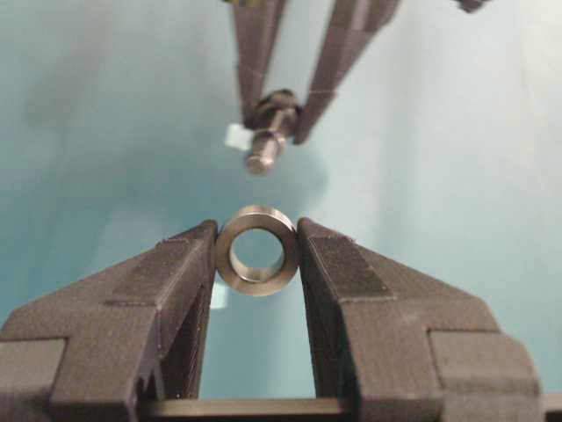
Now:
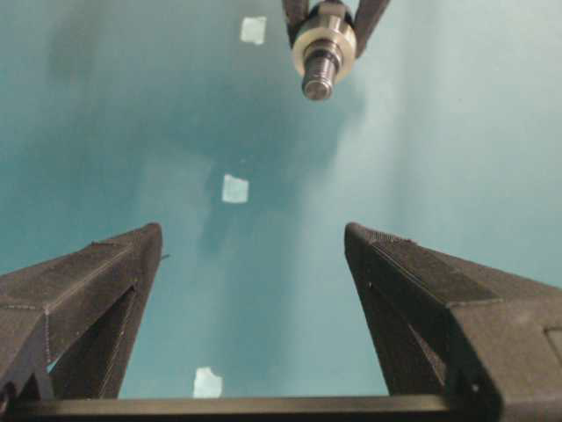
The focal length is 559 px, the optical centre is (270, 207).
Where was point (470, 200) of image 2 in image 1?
hidden
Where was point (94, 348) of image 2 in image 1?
on the gripper
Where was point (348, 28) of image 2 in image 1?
moved
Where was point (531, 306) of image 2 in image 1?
on the gripper
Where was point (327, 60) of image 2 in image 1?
moved
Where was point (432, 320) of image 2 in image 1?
on the gripper
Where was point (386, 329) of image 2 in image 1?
on the gripper
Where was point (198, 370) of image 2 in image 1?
out of view
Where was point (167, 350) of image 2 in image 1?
out of view
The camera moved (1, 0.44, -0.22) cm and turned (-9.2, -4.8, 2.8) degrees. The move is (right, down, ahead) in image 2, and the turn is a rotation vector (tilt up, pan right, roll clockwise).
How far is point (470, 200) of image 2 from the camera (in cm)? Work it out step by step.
Match in image 1: hidden, so can't triangulate
Estimated depth ≈ 27.8 cm
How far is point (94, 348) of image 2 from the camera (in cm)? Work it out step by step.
Match in image 1: it moves with the camera, so can't triangulate
Estimated depth ≈ 12.3 cm
